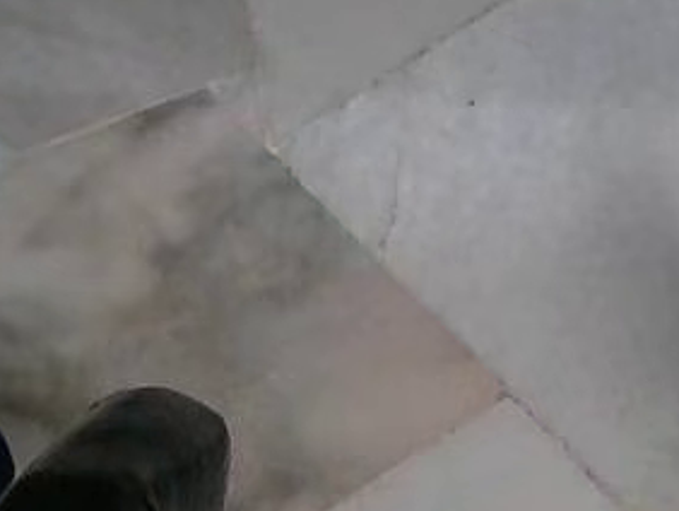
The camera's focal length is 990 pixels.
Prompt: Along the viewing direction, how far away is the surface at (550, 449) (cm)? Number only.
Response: 63.5

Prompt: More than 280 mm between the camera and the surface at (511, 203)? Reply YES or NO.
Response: YES

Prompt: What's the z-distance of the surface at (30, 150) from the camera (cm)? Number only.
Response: 73.3

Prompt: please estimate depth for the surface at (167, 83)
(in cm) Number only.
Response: 69.7

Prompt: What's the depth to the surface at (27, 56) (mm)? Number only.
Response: 728

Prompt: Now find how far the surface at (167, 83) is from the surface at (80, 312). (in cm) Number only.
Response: 17.6

